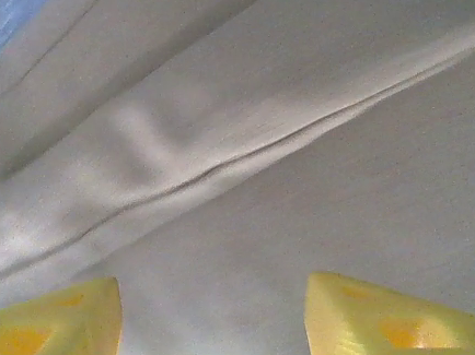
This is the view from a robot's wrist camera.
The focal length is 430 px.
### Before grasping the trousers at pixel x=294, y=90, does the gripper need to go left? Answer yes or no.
no

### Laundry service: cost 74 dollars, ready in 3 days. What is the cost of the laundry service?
74 dollars

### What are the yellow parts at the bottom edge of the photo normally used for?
They are used for gripping and picking up objects.

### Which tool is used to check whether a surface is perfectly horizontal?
a spirit level

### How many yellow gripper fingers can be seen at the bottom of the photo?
two

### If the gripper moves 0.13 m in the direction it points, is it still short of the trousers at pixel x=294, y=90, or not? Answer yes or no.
no

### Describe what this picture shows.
A close-up of greyish-beige fabric with a long diagonal seam or fold, seen between yellow gripper tips, with a bit of blue in the top left corner.

